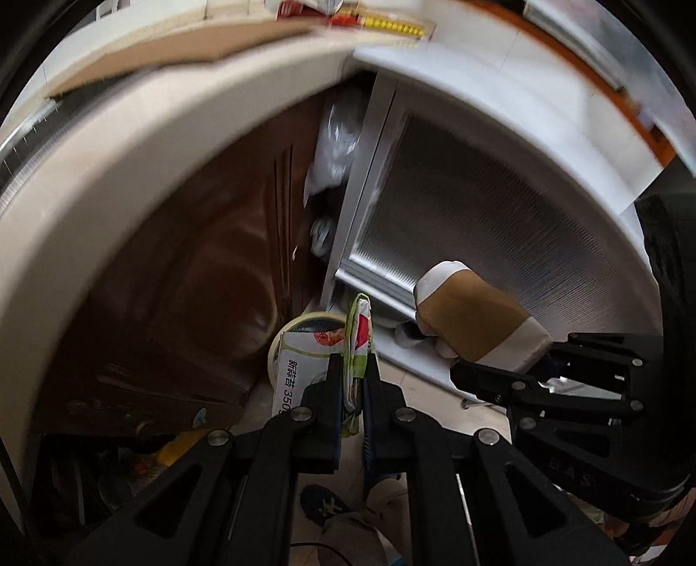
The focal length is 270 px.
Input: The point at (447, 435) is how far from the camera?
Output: Around 6.8 cm.
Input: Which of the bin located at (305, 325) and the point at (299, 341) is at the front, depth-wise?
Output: That would be the point at (299, 341).
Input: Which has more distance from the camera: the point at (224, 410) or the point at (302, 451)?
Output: The point at (224, 410) lies farther out.
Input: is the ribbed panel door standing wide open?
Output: No, the ribbed panel door is not standing wide open.
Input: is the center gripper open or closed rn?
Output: It's closed, pinching a piece of packaging between its jaws.
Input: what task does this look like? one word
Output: Disposal
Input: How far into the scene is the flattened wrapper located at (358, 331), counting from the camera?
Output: 11.4 cm from the camera.
